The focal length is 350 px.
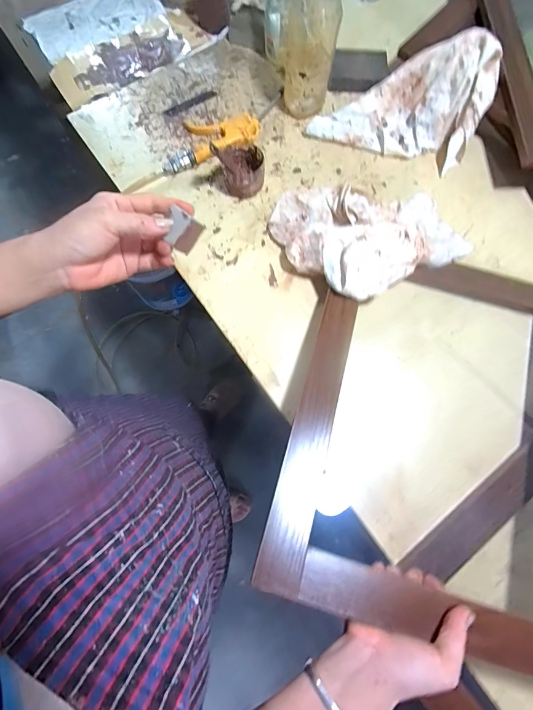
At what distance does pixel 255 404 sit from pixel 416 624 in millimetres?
965

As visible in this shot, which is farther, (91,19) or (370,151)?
(91,19)

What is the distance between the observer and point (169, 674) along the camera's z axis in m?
0.181

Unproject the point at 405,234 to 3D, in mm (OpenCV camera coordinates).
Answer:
(187, -162, 465)

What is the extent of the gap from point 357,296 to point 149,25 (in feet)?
2.275

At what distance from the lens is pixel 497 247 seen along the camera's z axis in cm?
54.5

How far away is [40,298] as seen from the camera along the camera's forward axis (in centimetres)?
32.8

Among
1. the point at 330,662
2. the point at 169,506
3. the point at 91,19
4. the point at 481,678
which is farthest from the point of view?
the point at 91,19

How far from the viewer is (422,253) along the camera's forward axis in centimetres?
47.6

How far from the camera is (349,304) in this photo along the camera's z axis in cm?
47.5

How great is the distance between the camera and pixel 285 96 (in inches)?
23.82

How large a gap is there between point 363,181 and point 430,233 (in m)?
0.142

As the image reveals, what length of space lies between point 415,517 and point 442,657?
0.158m

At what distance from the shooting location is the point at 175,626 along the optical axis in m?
0.203

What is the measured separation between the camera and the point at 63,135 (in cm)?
175.8

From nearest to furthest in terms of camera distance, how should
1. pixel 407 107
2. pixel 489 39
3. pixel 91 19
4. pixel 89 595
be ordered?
pixel 89 595 → pixel 489 39 → pixel 407 107 → pixel 91 19

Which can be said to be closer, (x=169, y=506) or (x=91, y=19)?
(x=169, y=506)

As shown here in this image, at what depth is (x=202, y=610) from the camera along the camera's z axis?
0.758 feet

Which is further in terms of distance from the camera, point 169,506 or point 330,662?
point 330,662

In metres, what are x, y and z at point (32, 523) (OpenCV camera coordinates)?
(-0.127, 0.091, 0.188)

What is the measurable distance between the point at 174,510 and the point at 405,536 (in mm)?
309

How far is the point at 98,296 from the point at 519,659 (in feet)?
5.185

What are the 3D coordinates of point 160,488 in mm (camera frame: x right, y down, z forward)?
(-88, 111, 288)
